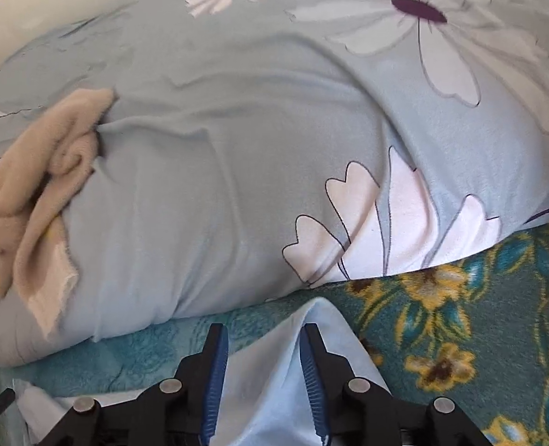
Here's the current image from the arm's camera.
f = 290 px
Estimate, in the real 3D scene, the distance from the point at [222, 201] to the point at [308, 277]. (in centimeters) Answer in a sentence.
It's about 6.6 cm.
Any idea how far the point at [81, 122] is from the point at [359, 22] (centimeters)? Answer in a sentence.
I get 28.0 cm.
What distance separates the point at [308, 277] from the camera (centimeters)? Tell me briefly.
16.0 cm from the camera.
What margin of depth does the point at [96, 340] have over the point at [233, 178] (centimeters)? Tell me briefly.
Something like 3.8 cm.
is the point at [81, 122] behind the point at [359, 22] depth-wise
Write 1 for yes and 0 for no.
1
